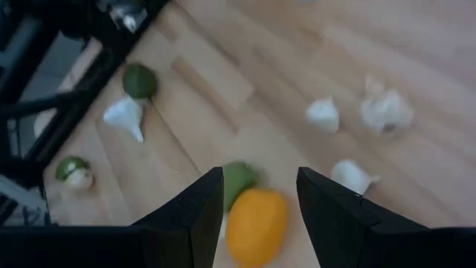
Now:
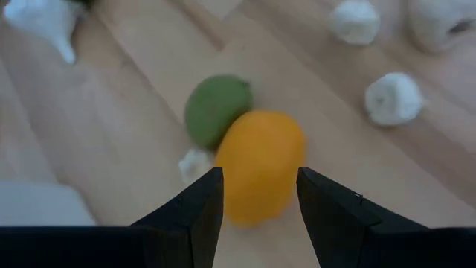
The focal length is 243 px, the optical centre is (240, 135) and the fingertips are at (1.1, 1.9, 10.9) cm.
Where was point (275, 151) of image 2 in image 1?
[263, 219]
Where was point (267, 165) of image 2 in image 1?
[258, 229]
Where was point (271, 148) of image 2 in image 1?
[261, 217]
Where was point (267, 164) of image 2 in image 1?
[258, 228]
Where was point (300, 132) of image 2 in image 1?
[282, 204]
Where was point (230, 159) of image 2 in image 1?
[237, 223]
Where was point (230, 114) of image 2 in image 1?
[239, 188]
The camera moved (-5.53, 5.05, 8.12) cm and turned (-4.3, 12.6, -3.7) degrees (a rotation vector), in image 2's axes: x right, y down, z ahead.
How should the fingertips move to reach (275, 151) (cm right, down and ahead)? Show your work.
In image 1: (263, 219)
Lens distortion: small
Without the rotation = (263, 219) rotated by (4.3, -12.6, 3.7) degrees = (205, 199)
Shift in x = 205 - 275 = -70 px
Pixels from centre = 205 - 240 = -35 px
Depth = (focal length * move right - pixels from centre * move ahead) / shift = (243 * (-5.53) - (-35) * 8.12) / (-70) = (-1343.79 - (-284.2)) / (-70) = -1059.59 / (-70) = 15.1 cm
Right of the camera = (x - centre x) * depth / focal length = (275 - 240) * 15.1 / 243 = 2.2 cm
Down from the camera = (y - centre y) * depth / focal length = (151 - 135) * 15.1 / 243 = 1.0 cm
Offset = (right, down, depth) - fingertips = (2.2, 1.0, 15.1) - (1.1, 1.9, 10.9) = (1.1, -0.9, 4.2) cm
Between the fingers? no
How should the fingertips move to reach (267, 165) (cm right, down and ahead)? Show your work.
In image 1: (258, 229)
Lens distortion: small
Without the rotation = (258, 229) rotated by (4.3, -12.6, 3.7) degrees = (199, 209)
Shift in x = 199 - 267 = -68 px
Pixels from centre = 199 - 240 = -41 px
Depth = (focal length * move right - pixels from centre * move ahead) / shift = (243 * (-5.53) - (-41) * 8.12) / (-68) = (-1343.79 - (-332.92)) / (-68) = -1010.87 / (-68) = 14.9 cm
Right of the camera = (x - centre x) * depth / focal length = (267 - 240) * 14.9 / 243 = 1.7 cm
Down from the camera = (y - centre y) * depth / focal length = (165 - 135) * 14.9 / 243 = 1.8 cm
Offset = (right, down, depth) - fingertips = (1.7, 1.8, 14.9) - (1.1, 1.9, 10.9) = (0.6, -0.1, 4.0) cm
Between the fingers? no
